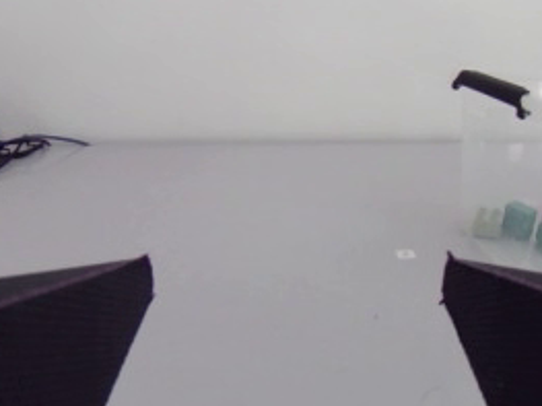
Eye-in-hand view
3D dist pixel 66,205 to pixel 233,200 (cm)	22
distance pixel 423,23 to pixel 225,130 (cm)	39
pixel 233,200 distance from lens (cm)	59
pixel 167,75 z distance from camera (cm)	76
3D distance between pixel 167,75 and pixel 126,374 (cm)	57
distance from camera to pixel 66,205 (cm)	57
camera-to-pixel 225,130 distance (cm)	80
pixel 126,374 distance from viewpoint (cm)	32
